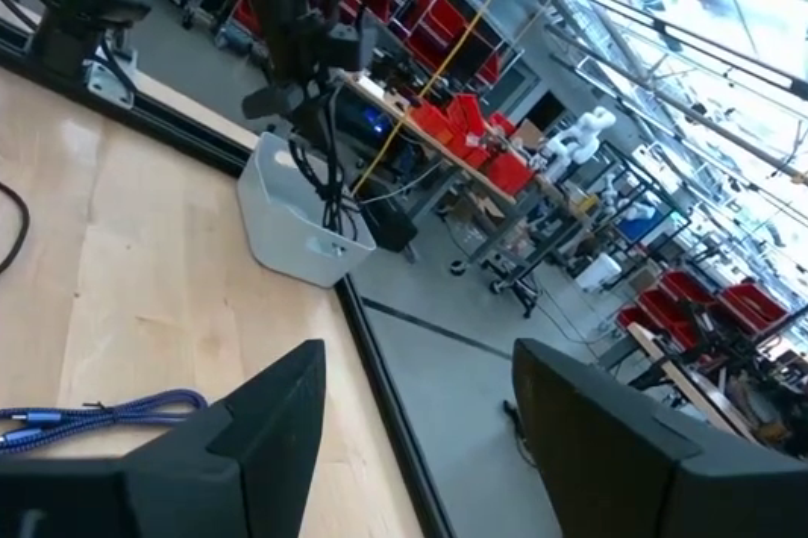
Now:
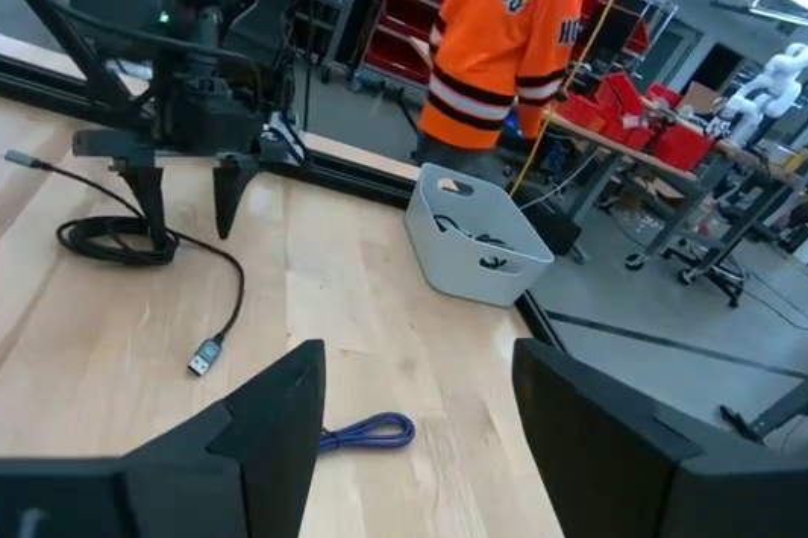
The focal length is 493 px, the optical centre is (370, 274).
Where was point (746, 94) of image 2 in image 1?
[562, 139]
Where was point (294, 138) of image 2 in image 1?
[123, 75]
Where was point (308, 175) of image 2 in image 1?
[135, 120]
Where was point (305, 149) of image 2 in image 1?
[134, 90]
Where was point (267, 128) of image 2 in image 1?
[91, 55]
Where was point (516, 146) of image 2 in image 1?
[372, 141]
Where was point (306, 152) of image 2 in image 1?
[135, 94]
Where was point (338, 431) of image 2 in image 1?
[117, 406]
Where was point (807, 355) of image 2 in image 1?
hidden
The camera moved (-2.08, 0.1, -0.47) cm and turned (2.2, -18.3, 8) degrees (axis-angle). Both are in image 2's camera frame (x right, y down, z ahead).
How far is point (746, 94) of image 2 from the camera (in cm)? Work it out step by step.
Match in image 1: (562, 139)
Lens distortion: small
With the camera's turn undone = (562, 139) rotated by (-2.2, 18.3, -8) degrees = (747, 92)
Parallax in y = 92 - 94 = -2 px, too small to triangulate
Depth by eye ~ 291.1 cm
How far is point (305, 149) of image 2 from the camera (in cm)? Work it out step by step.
Match in image 1: (134, 90)
Lens distortion: small
With the camera's turn undone = (134, 90) rotated by (-2.2, 18.3, -8) degrees = (289, 148)
Parallax in x = 289 - 305 = -16 px
Pixels from centre = 289 - 370 = -81 px
Depth = (focal length * move right - pixels from centre * move ahead) / parallax = (493 * (-2.08) - (-81) * (-0.47)) / (-16) = (-1025.44 - 38.07) / (-16) = -1063.51 / (-16) = 66.5 cm
